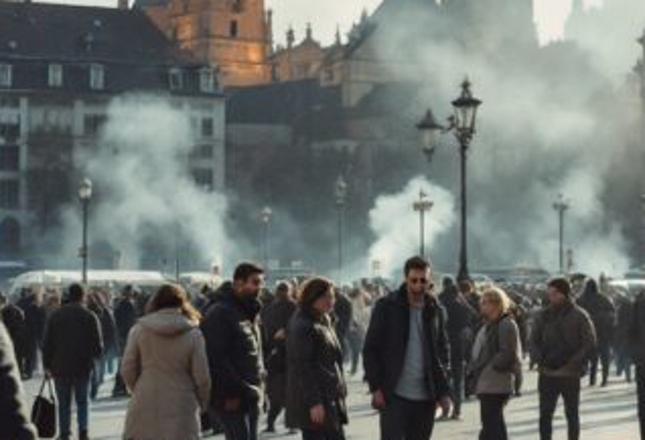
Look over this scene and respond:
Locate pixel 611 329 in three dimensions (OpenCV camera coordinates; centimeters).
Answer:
(494, 187, 3144)

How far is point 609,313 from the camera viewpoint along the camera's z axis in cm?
3038

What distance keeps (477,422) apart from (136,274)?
46.2 meters

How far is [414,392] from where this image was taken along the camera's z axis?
13.3m

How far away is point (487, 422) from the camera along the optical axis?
17383 millimetres

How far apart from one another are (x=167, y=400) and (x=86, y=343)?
314 inches

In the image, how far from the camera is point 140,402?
13059 millimetres

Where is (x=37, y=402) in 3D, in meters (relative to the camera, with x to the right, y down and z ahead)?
(-0.87, 0.56, 5.67)

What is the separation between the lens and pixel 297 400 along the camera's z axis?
1333 centimetres

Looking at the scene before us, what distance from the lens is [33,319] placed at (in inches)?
1175

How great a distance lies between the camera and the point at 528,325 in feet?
110

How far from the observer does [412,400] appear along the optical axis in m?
13.3

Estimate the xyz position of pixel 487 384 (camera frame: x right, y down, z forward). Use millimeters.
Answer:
(1584, 1575, 17655)

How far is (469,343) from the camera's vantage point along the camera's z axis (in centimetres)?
2600

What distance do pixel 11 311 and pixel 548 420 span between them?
935 cm

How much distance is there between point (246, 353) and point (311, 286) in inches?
26.4
